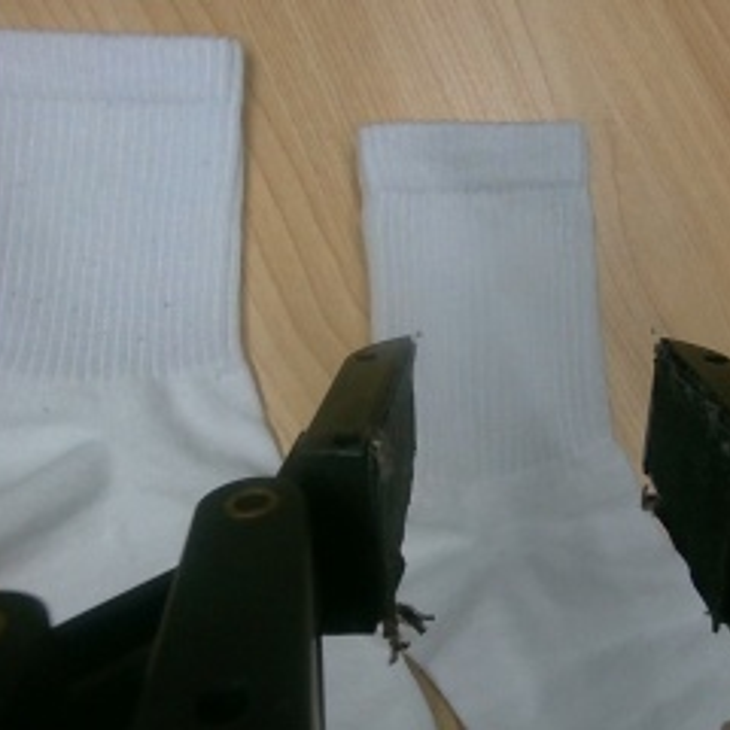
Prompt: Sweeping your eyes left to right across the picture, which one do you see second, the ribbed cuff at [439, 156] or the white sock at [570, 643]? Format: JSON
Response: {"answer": "the white sock"}

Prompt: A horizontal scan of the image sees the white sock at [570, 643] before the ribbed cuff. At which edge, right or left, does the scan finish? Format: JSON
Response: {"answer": "left"}

